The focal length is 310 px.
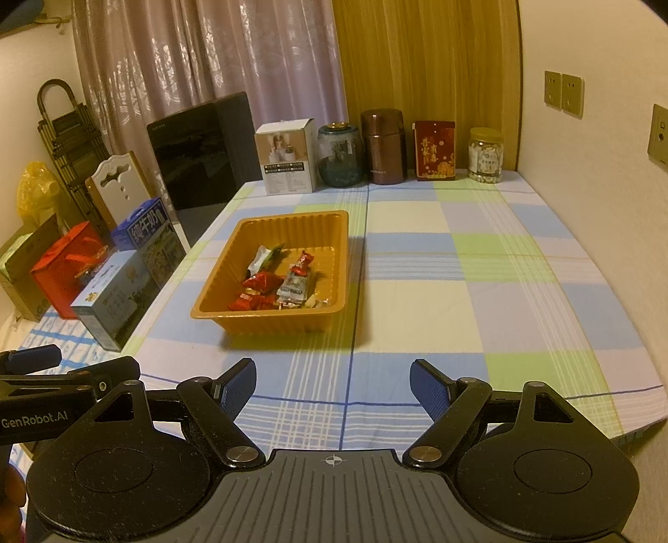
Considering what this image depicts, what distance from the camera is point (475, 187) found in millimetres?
721

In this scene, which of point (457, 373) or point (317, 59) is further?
point (317, 59)

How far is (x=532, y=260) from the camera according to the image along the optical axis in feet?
1.566

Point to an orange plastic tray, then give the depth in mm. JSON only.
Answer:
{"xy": [217, 284], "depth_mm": 455}

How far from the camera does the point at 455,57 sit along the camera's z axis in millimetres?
603

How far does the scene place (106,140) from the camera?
164.1 cm

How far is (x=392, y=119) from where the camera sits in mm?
677

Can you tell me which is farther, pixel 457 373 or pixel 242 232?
pixel 242 232

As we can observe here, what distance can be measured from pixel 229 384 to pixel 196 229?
1.209m

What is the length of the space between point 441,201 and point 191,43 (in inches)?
63.93

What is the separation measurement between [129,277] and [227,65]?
4.283 feet

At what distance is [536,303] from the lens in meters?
0.405

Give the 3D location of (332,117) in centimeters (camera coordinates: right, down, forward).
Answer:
(1.0, -91.6, 148.7)

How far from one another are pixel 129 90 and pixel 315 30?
1224mm

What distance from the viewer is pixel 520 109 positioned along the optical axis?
655 mm

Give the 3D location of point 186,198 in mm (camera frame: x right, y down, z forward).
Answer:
(-547, -349, 1063)

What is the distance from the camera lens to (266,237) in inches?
23.34

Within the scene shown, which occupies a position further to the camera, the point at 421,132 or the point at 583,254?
the point at 421,132
